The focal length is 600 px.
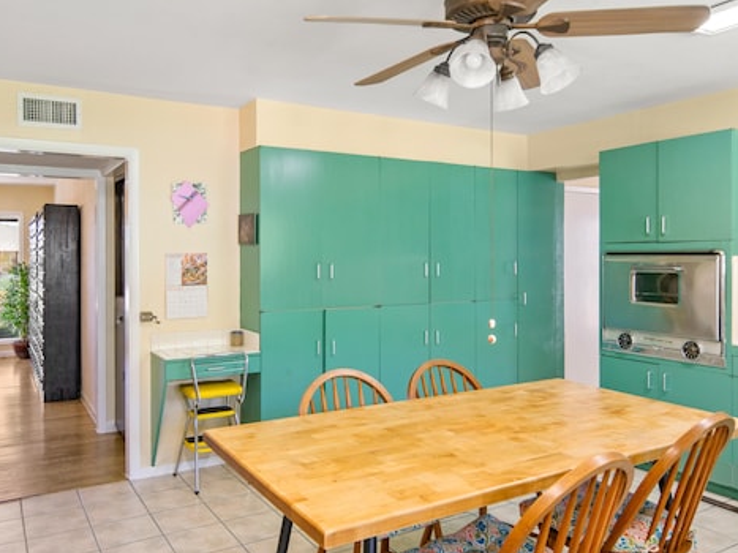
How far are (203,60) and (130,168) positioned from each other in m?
1.02

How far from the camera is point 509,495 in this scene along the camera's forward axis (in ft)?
5.51

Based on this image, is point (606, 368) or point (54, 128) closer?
point (54, 128)

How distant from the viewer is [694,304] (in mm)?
3714

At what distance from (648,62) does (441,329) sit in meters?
2.19

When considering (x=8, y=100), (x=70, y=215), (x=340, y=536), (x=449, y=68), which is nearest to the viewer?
(x=340, y=536)

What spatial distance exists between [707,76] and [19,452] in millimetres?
5155

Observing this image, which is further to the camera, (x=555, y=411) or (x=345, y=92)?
(x=345, y=92)

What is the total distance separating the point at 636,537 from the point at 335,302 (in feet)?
8.05

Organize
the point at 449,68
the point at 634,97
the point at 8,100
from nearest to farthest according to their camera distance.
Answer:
1. the point at 449,68
2. the point at 8,100
3. the point at 634,97

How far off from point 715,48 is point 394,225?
6.99 feet

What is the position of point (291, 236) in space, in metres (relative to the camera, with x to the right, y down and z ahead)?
(-0.51, -0.27, 3.94)

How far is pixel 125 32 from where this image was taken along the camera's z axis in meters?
2.72

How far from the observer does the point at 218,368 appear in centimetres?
367

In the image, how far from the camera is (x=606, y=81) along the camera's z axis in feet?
12.0

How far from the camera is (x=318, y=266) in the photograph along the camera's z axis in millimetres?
4038

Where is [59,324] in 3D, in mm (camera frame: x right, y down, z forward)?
(-3096, 482, 5865)

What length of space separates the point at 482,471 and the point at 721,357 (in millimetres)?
2501

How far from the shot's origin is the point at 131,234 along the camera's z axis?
3.78 metres

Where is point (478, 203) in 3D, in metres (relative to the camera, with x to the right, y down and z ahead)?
(0.85, -0.57, 4.77)

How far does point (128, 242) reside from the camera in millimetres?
3792

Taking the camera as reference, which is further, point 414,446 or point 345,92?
point 345,92

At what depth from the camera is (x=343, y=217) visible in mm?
4143
